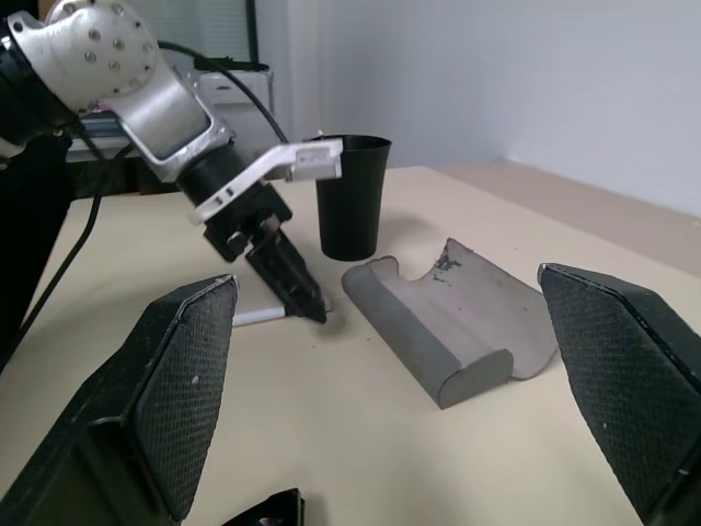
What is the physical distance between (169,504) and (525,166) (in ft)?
2.823

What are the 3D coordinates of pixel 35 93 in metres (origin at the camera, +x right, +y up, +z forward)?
(-0.184, 0.100, 0.252)

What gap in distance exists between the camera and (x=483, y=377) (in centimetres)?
26.8

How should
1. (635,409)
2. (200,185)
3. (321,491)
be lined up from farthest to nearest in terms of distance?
(200,185)
(321,491)
(635,409)

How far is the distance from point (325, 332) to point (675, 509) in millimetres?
282

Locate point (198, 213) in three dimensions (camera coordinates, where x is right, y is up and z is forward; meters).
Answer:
(-0.098, 0.033, 0.285)

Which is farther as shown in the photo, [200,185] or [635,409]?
[200,185]

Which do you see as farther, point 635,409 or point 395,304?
point 395,304

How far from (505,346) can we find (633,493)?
256mm

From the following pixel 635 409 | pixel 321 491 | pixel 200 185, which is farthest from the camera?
pixel 200 185

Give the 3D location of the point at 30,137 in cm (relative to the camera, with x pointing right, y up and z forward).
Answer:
(-20.3, 8.1, 27.3)

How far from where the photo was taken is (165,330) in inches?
2.70

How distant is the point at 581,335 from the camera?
0.084 meters

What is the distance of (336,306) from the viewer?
1.205 ft

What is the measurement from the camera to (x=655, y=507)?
0.210ft

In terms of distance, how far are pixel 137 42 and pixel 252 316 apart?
0.203 meters

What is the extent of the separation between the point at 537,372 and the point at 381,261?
15.1cm

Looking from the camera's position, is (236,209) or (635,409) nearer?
(635,409)

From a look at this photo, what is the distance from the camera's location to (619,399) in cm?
7.2

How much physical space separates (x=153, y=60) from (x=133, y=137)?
0.050 m

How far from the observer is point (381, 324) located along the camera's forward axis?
1.035 ft

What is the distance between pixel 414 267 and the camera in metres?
0.436

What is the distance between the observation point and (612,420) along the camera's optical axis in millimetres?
74
